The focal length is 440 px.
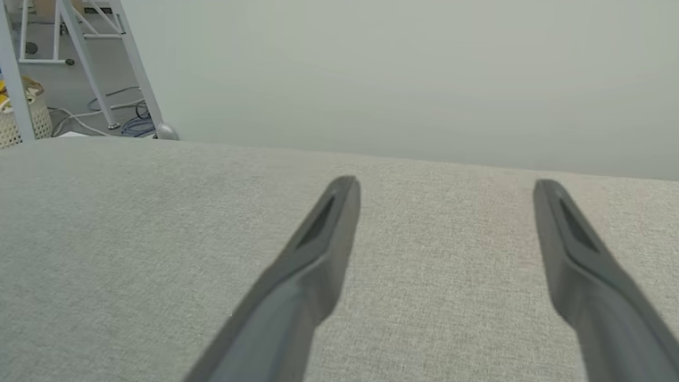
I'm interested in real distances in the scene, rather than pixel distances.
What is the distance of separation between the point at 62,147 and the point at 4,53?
78.1 cm

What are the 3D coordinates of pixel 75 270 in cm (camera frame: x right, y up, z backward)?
(-20.2, -6.1, -38.9)

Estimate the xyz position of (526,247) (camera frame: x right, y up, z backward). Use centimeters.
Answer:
(14.9, -4.7, -33.4)

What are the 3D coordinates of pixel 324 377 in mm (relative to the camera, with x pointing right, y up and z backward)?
(-7, -109, -275)

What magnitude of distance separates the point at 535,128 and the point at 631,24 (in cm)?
19.4

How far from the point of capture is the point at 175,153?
1.849 ft

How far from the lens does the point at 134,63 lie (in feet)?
2.83

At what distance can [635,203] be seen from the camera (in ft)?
1.21

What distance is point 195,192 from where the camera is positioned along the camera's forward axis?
46.8 centimetres

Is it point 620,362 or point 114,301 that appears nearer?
point 620,362

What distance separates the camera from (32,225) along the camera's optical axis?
1.496 feet

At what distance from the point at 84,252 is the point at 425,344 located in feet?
0.96

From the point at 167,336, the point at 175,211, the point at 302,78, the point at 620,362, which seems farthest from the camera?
the point at 302,78

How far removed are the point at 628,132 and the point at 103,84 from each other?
201.3cm

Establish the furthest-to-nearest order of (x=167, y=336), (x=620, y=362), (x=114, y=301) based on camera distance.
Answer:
(x=114, y=301), (x=167, y=336), (x=620, y=362)

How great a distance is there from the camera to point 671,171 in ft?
1.84

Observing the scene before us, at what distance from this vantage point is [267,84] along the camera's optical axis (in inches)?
30.35

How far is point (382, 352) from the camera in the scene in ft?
0.92

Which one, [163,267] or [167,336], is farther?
[163,267]

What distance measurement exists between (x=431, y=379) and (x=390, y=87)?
1.636ft

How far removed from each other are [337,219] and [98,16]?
3.33 m

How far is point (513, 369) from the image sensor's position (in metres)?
0.25
